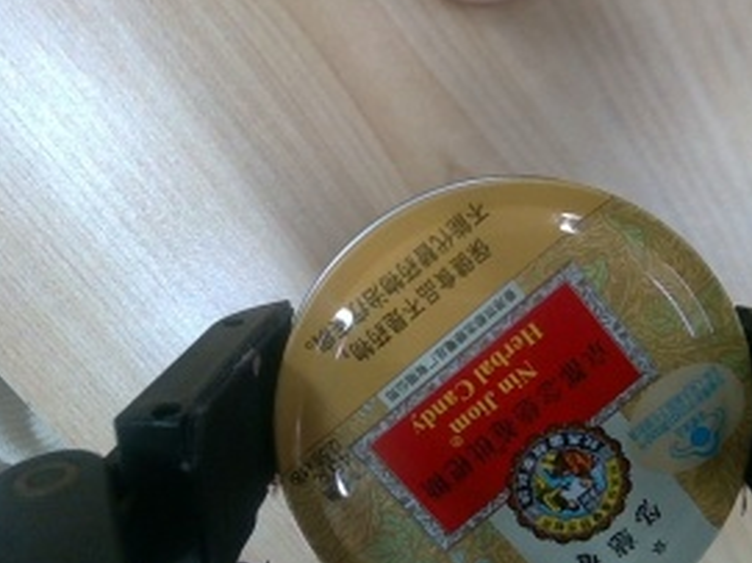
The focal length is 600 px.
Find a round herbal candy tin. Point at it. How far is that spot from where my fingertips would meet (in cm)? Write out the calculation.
Where the fingertips would meet: at (492, 362), depth: about 11.2 cm
Round herbal candy tin: at (514, 403), depth: about 8.3 cm
Ahead = object depth - fingertip depth = 8.3 - 11.2 = -2.9 cm
Right of the fingertips: about 0.1 cm
Down from the fingertips: about 0.4 cm
Total distance = sqrt(ahead^2 + right^2 + down^2) = sqrt((-2.9)^2 + 0.1^2 + 0.4^2) = 2.9 cm
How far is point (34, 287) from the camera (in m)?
0.156
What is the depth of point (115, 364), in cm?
16.1
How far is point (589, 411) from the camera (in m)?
0.083
